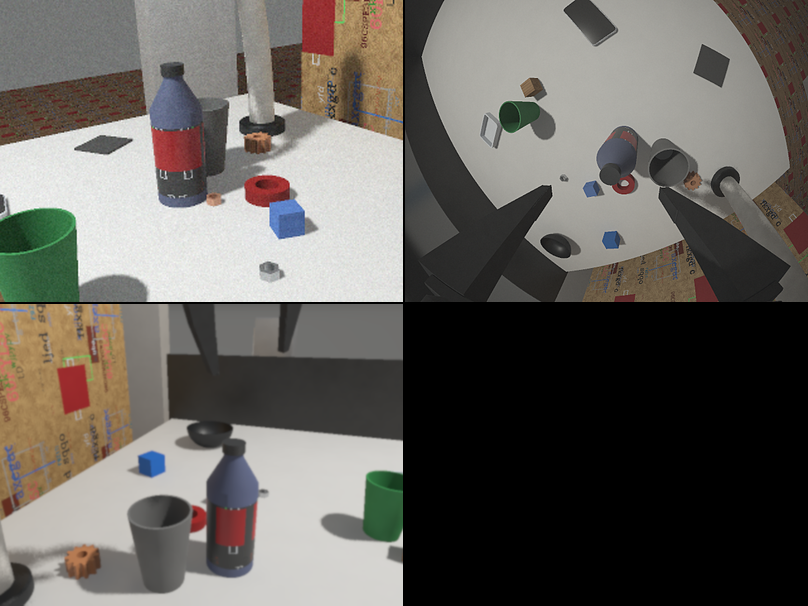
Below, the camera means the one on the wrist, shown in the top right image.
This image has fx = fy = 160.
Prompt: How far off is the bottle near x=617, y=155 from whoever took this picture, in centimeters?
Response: About 24.9 centimeters

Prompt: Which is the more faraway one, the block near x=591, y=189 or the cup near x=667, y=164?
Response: The block

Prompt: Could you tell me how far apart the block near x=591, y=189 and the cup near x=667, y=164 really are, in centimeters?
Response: About 20.6 centimeters

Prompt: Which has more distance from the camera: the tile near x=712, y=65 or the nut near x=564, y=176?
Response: The nut

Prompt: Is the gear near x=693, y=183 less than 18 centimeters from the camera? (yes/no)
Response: No

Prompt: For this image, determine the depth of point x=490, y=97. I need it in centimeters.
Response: About 44.0 centimeters

